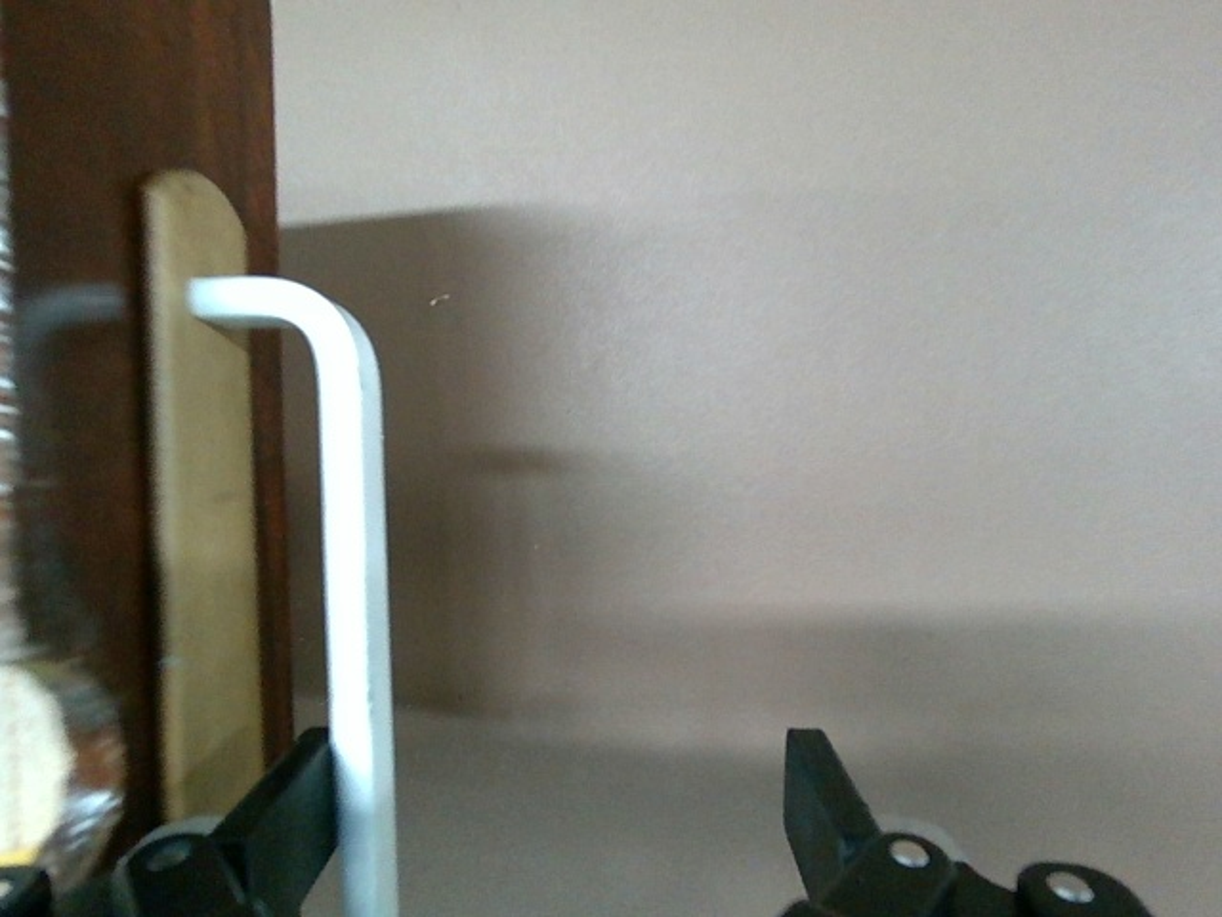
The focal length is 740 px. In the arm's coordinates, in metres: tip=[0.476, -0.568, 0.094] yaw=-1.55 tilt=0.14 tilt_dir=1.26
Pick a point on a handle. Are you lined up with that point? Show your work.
Handle: at (356, 574)
Going straight down, the gripper lands at: (626, 627)
Offset right in the image ≈ -0.033 m
Offset up in the image ≈ 0.045 m
Image right, in the arm's axes = (cos(yaw), sin(yaw)) = (cos(-1.55), sin(-1.55)) = (0.021, -1.000)
Image up, in the arm's axes = (-sin(yaw), cos(yaw)) = (1.000, 0.021)
Move = offset right × image right + offset up × image up = -0.033 × (0.021, -1.000) + 0.045 × (1.000, 0.021) = (0.044, 0.034) m
Target = tip + move = (0.476, -0.568) + (0.044, 0.034) = (0.520, -0.534) m
Distance to move = √(0.044² + 0.034²) = 0.056 m
Lined up (within 0.02 m)? 0.056 ≥ 0.02, so no
